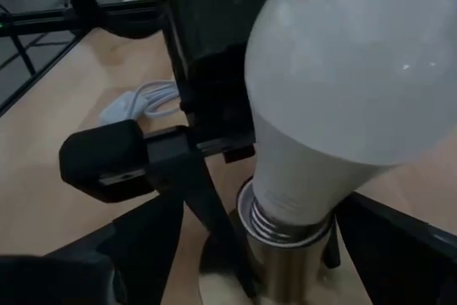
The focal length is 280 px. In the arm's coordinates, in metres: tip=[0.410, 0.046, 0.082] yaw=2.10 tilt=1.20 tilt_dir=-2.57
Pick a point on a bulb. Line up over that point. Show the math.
Bulb: pixel (366, 68)
Where the gripper would land: (263, 290)
Offset right in the image: about 0.020 m
Offset up in the image: about -0.022 m, ignoring height (the point only appears above the landing spot because of the viewpoint)
Image right, in the arm's axes = (cos(yaw), sin(yaw)) = (cos(2.10), sin(2.10)) = (-0.505, 0.863)
Image up, in the arm's axes = (-sin(yaw), cos(yaw)) = (-0.863, -0.505)
Move = offset right * image right + offset up * image up = 0.020 * (-0.505, 0.863) + (-0.022) * (-0.863, -0.505) = (0.009, 0.028) m
Target = tip + move = (0.410, 0.046) + (0.009, 0.028) = (0.419, 0.074) m
Distance to move = sqrt(0.009^2 + 0.028^2) = 0.029 m
Lined up before the move (within 0.02 m)? 0.029 >= 0.02, so no
